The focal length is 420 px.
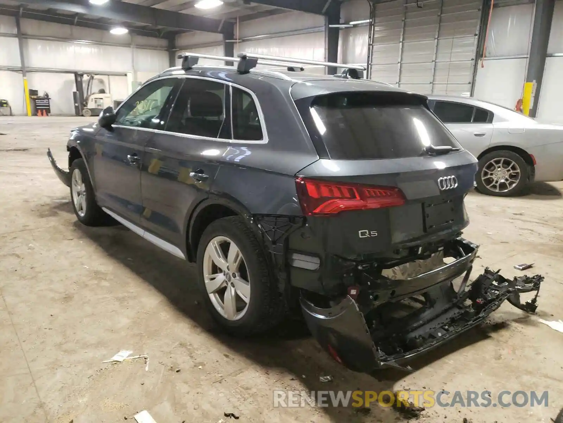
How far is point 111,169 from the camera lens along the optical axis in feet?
12.4

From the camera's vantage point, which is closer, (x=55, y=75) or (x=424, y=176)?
(x=424, y=176)

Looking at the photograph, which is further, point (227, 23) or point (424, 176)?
point (227, 23)

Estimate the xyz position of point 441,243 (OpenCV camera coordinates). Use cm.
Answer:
(94, 19, 250)

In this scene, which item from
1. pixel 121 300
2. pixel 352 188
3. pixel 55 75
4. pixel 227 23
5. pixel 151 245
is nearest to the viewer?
pixel 352 188

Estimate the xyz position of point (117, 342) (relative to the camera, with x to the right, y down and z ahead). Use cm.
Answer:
(-101, 81, 261)

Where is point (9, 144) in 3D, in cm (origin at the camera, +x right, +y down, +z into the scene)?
(-742, -183, 1157)

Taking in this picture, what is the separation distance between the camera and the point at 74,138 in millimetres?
4465

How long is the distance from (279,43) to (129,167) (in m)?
15.5

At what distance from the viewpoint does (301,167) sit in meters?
2.14

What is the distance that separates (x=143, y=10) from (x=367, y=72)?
10.1m

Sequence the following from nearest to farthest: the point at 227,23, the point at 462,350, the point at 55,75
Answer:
1. the point at 462,350
2. the point at 227,23
3. the point at 55,75

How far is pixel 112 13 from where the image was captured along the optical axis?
16734mm

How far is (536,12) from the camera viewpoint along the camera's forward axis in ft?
31.7

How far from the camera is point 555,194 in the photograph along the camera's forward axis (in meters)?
6.97

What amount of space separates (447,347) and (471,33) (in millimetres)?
10891

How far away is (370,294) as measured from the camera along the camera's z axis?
2.16m

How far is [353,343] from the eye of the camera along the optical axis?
2059 millimetres

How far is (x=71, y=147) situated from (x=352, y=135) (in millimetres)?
3508

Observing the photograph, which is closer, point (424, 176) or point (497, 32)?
point (424, 176)

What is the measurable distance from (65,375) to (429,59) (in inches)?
490

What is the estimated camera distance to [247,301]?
247 centimetres

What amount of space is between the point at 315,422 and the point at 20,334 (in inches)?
75.8
